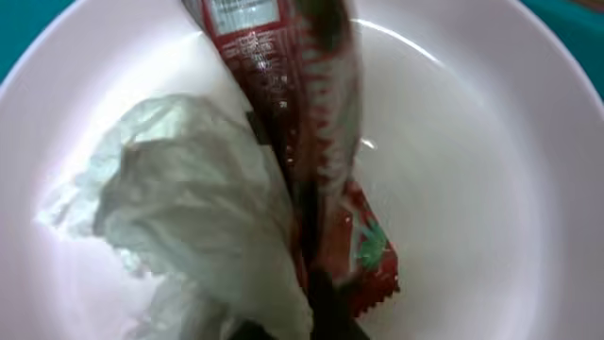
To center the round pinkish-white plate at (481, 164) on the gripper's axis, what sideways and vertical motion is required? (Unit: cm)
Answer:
Right: 5.8cm, then up: 3.2cm
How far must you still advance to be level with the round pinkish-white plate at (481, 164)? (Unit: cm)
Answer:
About 1.7cm
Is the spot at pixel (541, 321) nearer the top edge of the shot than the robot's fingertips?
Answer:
No
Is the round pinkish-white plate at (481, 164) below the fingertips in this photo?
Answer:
No
